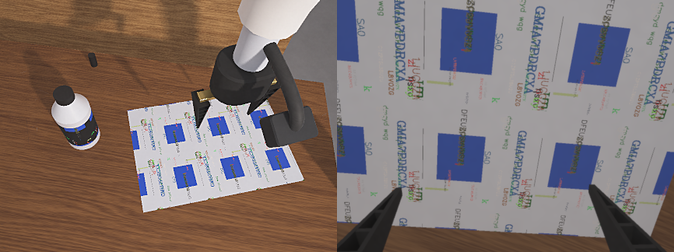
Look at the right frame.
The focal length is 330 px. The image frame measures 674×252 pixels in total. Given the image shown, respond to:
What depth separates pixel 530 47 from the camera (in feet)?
0.739

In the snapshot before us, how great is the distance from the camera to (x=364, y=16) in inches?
8.38

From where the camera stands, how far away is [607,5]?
21.6cm

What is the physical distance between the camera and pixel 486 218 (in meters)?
0.285

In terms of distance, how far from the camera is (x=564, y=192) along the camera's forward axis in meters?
0.277

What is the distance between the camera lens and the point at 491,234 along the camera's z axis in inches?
11.53

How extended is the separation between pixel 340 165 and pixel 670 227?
284 mm

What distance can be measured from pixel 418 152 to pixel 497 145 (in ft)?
0.200

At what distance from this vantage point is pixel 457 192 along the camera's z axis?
27.3cm

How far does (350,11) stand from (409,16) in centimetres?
3.7

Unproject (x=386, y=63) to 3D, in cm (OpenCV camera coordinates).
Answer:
(-8.1, -4.3, 22.6)

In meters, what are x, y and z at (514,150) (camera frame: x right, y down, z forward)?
(0.007, 0.019, 0.258)

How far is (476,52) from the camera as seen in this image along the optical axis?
0.225m

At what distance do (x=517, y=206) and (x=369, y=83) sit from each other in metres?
0.151

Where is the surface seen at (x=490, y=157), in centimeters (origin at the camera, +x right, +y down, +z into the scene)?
(-1.2, 2.5, 26.0)

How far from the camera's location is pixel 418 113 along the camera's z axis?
0.795 ft

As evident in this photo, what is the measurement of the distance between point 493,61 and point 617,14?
0.289ft
